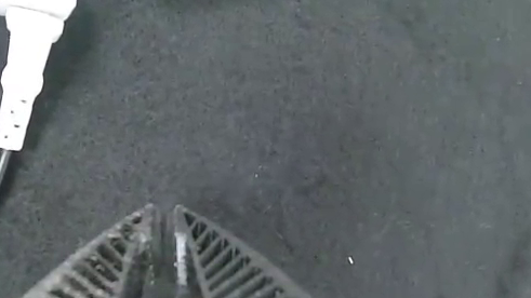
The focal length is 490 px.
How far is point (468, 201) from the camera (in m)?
0.207
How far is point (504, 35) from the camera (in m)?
0.226
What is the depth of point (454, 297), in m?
0.198
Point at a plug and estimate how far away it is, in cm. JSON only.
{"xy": [24, 89], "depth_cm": 13.1}
